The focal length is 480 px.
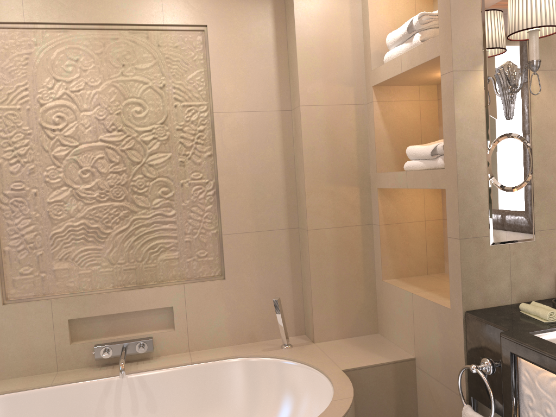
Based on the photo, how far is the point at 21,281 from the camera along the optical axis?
233cm

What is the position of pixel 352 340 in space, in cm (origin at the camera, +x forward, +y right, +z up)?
(254, 39, -70)

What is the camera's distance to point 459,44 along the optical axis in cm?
182

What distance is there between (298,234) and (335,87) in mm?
811

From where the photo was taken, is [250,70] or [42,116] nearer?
[42,116]

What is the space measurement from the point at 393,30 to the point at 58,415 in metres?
2.47

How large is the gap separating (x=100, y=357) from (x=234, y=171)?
115 centimetres

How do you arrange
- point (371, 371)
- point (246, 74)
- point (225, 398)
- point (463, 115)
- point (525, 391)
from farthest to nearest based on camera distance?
point (246, 74) > point (225, 398) > point (371, 371) > point (463, 115) > point (525, 391)

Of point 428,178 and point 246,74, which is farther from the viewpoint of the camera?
point 246,74

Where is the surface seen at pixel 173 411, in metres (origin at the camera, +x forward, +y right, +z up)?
(2.29, -0.50, -0.97)

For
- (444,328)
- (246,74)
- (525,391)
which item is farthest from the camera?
(246,74)

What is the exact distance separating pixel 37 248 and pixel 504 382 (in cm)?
210

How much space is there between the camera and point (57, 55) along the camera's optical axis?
7.63 feet

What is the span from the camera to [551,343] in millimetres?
1478

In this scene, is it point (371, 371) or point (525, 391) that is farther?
point (371, 371)

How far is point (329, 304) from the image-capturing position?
8.36 feet

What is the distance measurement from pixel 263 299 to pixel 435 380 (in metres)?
0.96

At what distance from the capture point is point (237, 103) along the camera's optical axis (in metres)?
2.53

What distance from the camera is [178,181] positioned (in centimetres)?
250

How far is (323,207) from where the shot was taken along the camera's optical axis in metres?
2.52

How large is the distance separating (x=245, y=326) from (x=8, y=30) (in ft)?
6.11

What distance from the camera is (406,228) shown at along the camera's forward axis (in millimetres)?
2556

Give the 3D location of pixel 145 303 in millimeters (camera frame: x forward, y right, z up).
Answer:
(2458, -678, -486)
